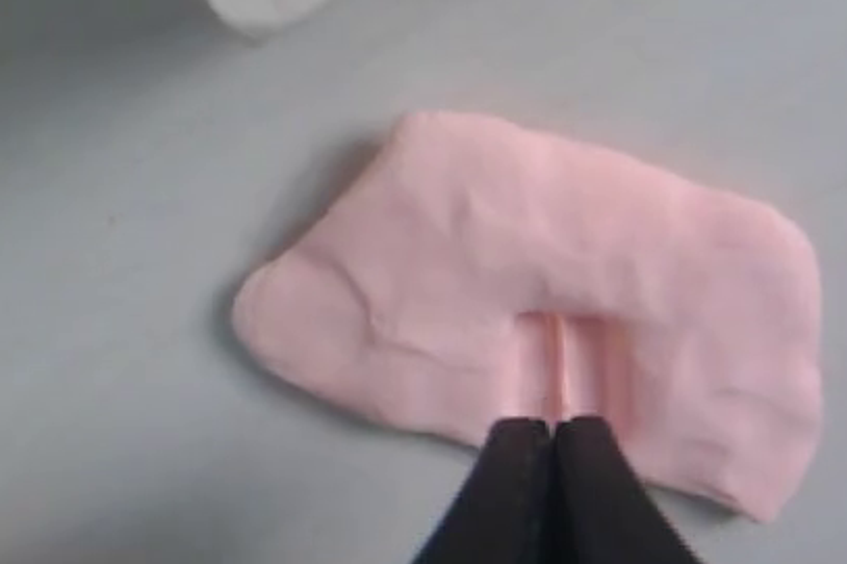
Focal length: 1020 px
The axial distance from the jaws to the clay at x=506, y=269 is 3.1 centimeters.
